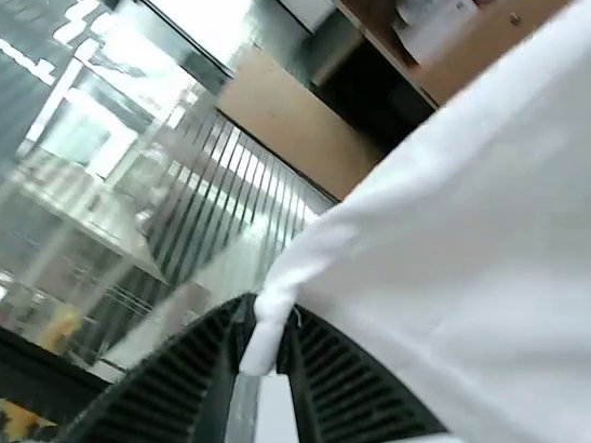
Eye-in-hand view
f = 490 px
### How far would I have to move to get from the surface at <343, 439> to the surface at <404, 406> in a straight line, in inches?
The distance is about 0.5in.

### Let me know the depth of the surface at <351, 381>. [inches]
The surface at <351, 381> sits about 3.7in away.

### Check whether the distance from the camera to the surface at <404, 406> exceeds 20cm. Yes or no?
No.

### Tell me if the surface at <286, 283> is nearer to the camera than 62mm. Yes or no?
No.

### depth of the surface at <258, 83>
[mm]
About 1801mm.

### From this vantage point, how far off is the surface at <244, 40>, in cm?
Its depth is about 227.8cm.

